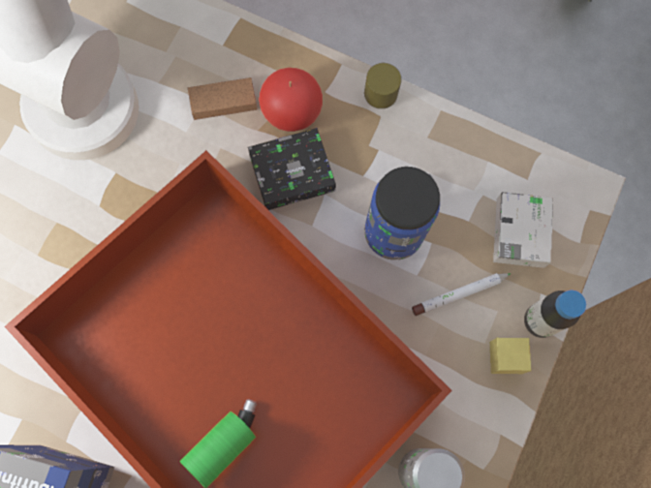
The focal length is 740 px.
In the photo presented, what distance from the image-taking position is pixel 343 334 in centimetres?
90.8

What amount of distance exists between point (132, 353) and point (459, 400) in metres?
0.40

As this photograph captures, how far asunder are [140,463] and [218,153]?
0.39 m

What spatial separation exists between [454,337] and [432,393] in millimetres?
77

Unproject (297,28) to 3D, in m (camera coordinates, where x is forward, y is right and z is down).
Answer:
(1.980, -0.073, -0.572)

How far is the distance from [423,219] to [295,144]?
22.5 cm

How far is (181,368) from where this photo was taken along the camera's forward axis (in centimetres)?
89.3

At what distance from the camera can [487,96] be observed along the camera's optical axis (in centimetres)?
194.1

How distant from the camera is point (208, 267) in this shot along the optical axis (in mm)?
926

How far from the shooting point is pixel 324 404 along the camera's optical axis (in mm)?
885

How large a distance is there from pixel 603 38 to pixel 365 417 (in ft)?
4.99

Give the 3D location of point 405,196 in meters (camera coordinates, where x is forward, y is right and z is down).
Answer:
(0.809, 0.087, -0.052)

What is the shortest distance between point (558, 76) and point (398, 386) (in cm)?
134.2

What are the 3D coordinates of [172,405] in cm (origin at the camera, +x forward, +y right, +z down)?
(88.2, -17.9, 19.0)

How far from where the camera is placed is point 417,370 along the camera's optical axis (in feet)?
2.79

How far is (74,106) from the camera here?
2.721ft

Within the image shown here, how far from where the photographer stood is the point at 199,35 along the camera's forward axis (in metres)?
1.01

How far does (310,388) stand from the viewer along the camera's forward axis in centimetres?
89.0
